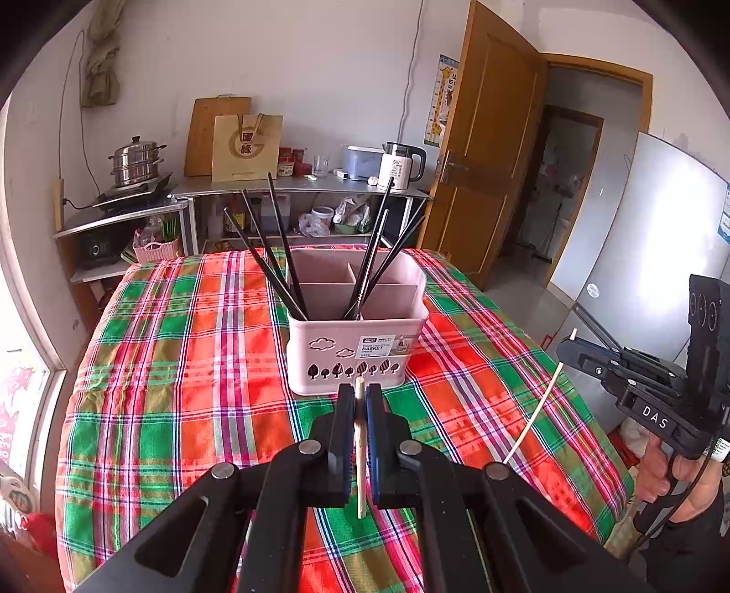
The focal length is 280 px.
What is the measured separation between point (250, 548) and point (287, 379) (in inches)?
11.69

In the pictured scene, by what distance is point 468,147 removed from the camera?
118.8cm

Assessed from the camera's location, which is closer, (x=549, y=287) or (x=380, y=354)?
(x=380, y=354)

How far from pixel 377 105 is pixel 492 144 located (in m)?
0.698

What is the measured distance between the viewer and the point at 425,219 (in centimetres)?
140.0

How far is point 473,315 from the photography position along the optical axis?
51.5 centimetres

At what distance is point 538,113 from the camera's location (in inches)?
47.13

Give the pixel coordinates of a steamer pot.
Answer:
[135,162]

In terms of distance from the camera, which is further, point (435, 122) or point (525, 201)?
point (525, 201)

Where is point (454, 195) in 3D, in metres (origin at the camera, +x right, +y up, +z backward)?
(0.501, 0.673, -1.356)

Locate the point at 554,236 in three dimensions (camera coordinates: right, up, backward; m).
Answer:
(2.767, 1.194, -3.203)

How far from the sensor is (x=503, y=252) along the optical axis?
301.9 centimetres

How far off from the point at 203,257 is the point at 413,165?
1.069 m

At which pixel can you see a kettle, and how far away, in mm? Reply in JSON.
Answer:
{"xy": [402, 166], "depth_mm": 1137}

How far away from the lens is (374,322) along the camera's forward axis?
27.3cm

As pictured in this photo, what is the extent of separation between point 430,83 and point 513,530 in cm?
198.5

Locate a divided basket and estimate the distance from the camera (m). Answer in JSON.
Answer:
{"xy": [358, 351], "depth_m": 0.299}

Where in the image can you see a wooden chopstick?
(360,456)

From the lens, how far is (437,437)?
0.298 meters

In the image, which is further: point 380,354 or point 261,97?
point 261,97

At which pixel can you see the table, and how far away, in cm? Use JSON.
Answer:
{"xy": [182, 388], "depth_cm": 28.0}

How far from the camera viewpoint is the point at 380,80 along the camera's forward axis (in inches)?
46.32

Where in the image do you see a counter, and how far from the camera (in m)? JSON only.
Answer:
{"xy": [297, 184], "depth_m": 1.119}
